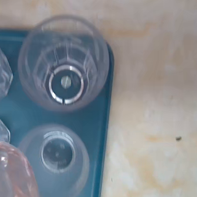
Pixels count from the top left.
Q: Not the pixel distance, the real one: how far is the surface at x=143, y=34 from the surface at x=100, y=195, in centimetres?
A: 20.5
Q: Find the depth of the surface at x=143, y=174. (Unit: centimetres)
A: 28.9
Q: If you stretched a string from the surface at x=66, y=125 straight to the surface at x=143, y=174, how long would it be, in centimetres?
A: 11.4
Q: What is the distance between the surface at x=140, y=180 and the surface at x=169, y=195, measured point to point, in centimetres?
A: 3.8
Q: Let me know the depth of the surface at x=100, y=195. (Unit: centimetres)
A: 27.9
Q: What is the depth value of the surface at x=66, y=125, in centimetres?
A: 28.4
